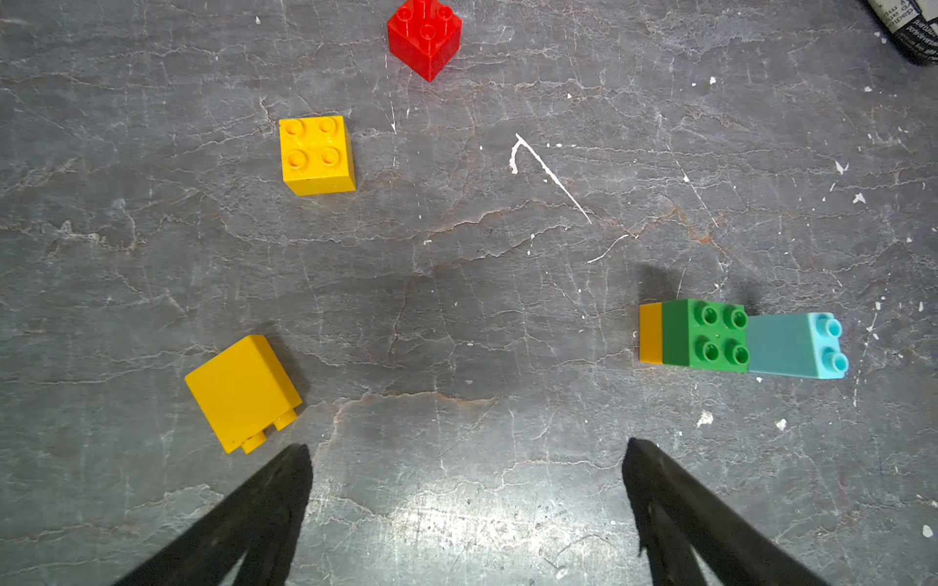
As a shutter curtain closes across the frame starting from the left, which is hidden last, the tipped yellow brick at pixel [241, 390] or the red brick at pixel [425, 35]?
The red brick
Suppose a gust pushed the tipped yellow brick at pixel [241, 390] leftward in the camera's view. Would that bring it nearer to the light blue brick at pixel [797, 344] side to side?
No
For an arm entering from the left edge of the camera's view, which of the light blue brick at pixel [797, 344] or the red brick at pixel [425, 35] is first in line?
The red brick
